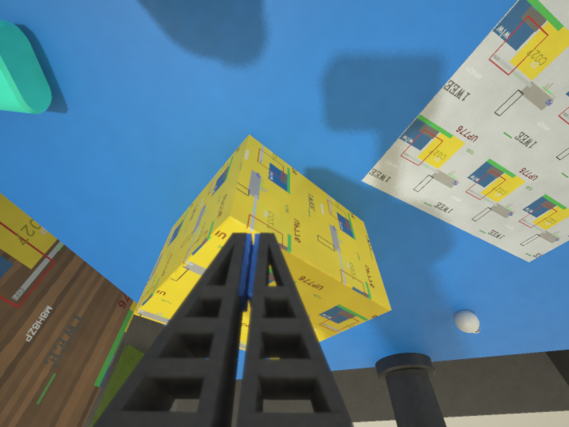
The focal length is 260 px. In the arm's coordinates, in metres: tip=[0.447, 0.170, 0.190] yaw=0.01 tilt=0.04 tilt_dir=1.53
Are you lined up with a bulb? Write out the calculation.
Bulb: at (467, 322)
Spot straight below the gripper: (269, 114)
Offset right in the picture ~ 0.227 m
Offset up in the picture ~ -0.235 m
Picture right, in the arm's axes = (cos(yaw), sin(yaw)) = (cos(0.01), sin(0.01)) = (1.000, 0.010)
Picture up, in the arm's axes = (-sin(yaw), cos(yaw)) = (-0.010, 1.000)
Move = offset right * picture right + offset up * picture up = 0.227 * (1.000, 0.010) + (-0.235) * (-0.010, 1.000) = (0.229, -0.233) m
Goal = tip + move = (0.447, 0.170) + (0.229, -0.233) = (0.676, -0.063) m
Distance to move = sqrt(0.229**2 + (-0.233)**2) = 0.327 m
Lined up (within 0.02 m)? 0.327 >= 0.02, so no
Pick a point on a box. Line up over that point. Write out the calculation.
Box: at (301, 231)
Spot straight below the gripper: (269, 114)
Offset right in the picture ~ 0.020 m
Offset up in the picture ~ -0.041 m
Picture right, in the arm's axes = (cos(yaw), sin(yaw)) = (cos(0.01), sin(0.01)) = (1.000, 0.010)
Picture up, in the arm's axes = (-sin(yaw), cos(yaw)) = (-0.010, 1.000)
Move = offset right * picture right + offset up * picture up = 0.020 * (1.000, 0.010) + (-0.041) * (-0.010, 1.000) = (0.020, -0.041) m
Goal = tip + move = (0.447, 0.170) + (0.020, -0.041) = (0.467, 0.129) m
Distance to move = sqrt(0.020**2 + (-0.041)**2) = 0.046 m
Already lined up (within 0.02 m)? 0.046 >= 0.02, so no
